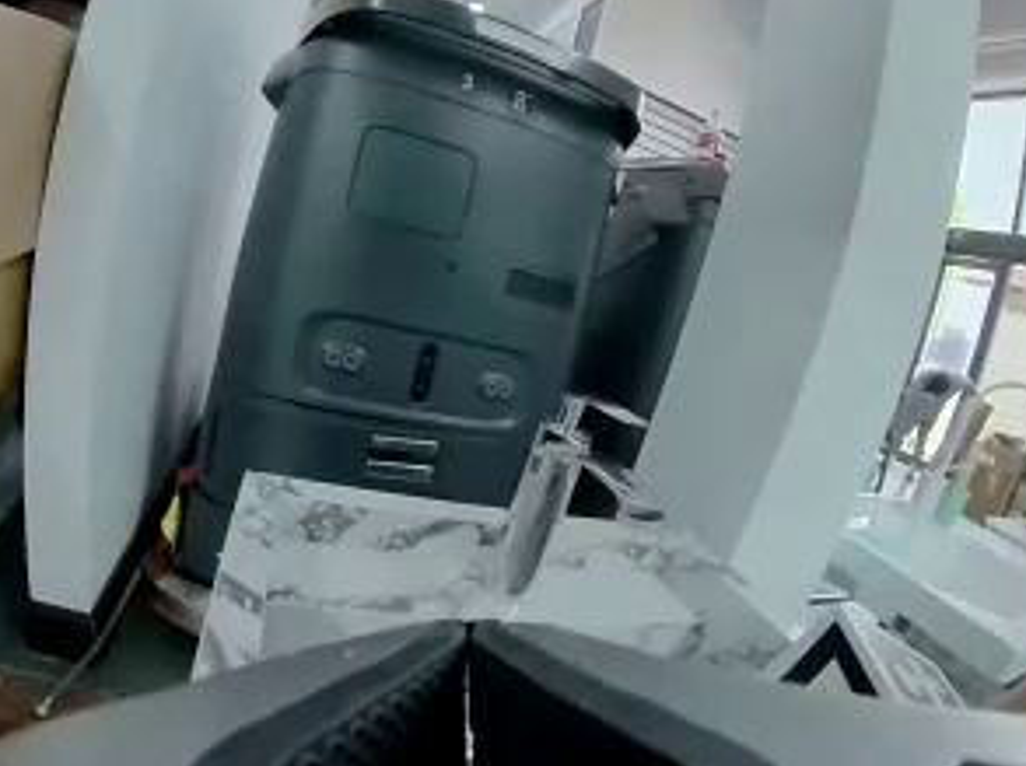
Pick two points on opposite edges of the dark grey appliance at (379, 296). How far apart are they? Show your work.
Physical size ≈ 50.2 cm
Edges: (241, 271), (578, 332)
Size in pixels = √((578 - 241)² + (332 - 271)²) = 342 px
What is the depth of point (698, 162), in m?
0.985
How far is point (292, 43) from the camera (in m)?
1.306
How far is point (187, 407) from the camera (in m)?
1.114
